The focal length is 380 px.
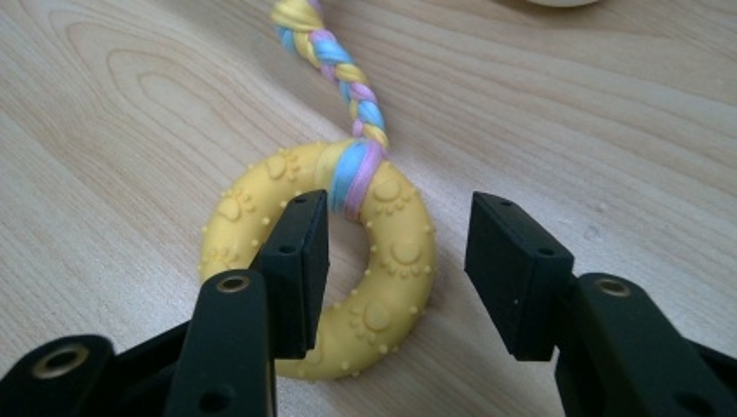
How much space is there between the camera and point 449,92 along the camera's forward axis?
143 millimetres

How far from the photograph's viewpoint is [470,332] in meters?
0.113

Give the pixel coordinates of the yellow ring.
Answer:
(383, 294)

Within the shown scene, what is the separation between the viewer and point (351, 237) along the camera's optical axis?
4.95 inches

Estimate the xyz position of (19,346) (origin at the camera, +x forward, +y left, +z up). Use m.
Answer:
(0.123, 0.113, -0.045)

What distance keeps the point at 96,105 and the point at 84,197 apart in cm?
4.2

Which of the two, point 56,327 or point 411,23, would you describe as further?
point 411,23

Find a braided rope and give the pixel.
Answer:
(343, 79)

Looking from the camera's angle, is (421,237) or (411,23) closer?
(421,237)

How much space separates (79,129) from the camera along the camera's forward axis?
152mm

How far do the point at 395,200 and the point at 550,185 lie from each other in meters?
0.064

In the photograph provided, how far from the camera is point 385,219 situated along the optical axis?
0.094 m

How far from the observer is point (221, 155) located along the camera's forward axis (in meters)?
0.142

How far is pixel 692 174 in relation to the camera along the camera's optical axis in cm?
12.4

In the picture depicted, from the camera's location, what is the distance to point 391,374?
4.36 inches

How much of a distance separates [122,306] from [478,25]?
0.168m

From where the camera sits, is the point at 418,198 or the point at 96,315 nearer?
the point at 418,198

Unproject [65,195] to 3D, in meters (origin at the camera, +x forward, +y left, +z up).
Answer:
(0.141, 0.114, 0.005)

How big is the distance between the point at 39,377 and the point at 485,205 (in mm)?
86
